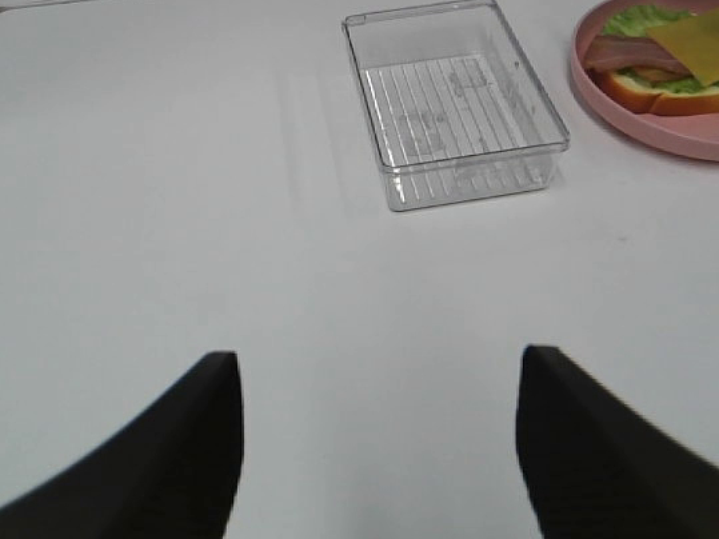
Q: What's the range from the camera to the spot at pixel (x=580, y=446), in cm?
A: 9.2 centimetres
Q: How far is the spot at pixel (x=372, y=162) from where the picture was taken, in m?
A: 0.507 metres
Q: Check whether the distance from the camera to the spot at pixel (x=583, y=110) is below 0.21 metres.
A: No
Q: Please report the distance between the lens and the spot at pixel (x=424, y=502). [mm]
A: 352 millimetres
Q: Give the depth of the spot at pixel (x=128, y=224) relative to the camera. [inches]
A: 18.8 inches
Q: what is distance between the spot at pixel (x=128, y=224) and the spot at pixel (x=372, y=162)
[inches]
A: 7.3 inches
